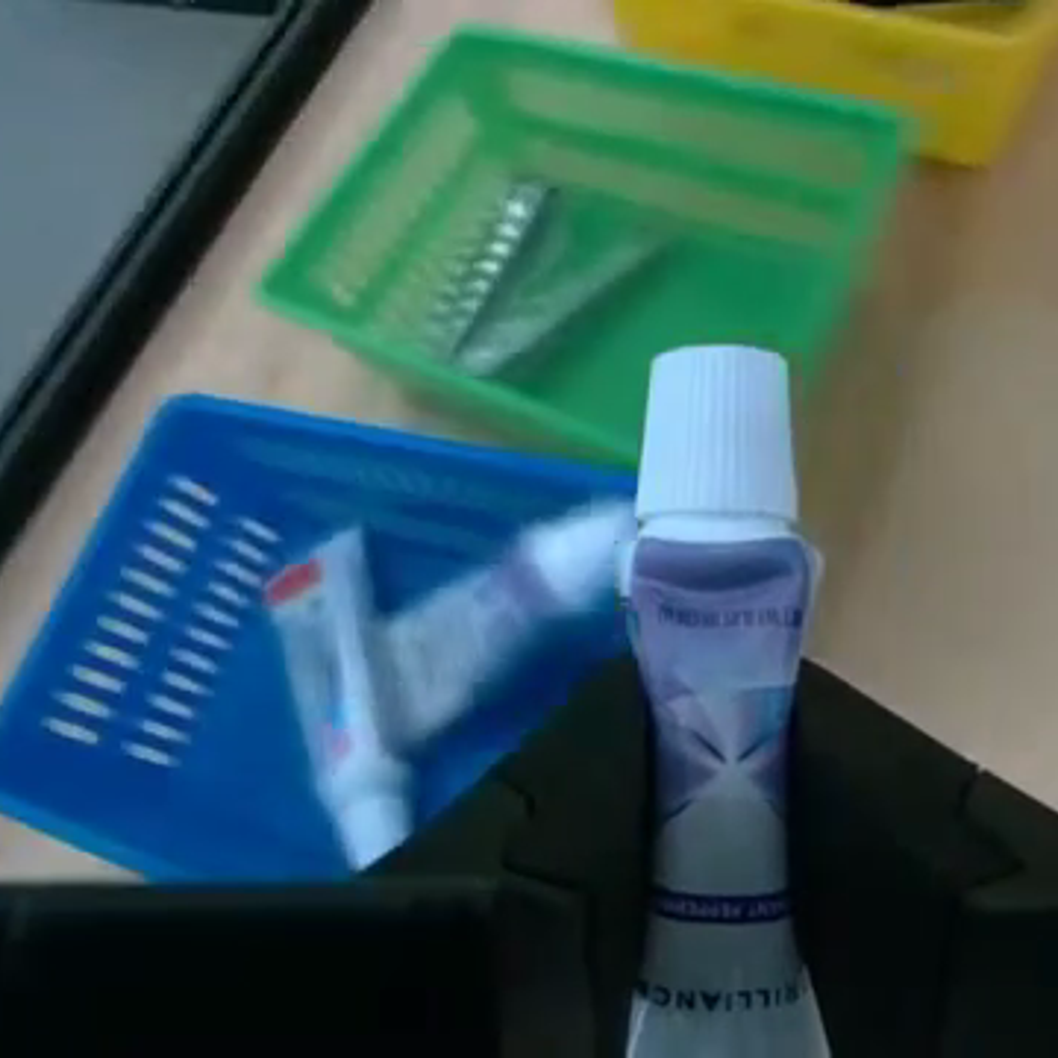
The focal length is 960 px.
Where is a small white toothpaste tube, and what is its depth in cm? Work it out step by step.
Pixel: (315, 592)
Edge pixels: (299, 710), (388, 692)
Size in pixels = √((388 − 299)² + (710 − 692)²) = 91 px
Actual size ≈ 2.5 cm
Distance = focal length × actual size ÷ size in pixels = 960 × 2.5 ÷ 91 = 26.4 cm
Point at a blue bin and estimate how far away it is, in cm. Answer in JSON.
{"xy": [139, 753], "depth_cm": 25.9}
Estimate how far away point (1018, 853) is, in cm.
6.2
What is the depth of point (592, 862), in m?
0.064
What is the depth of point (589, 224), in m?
0.316
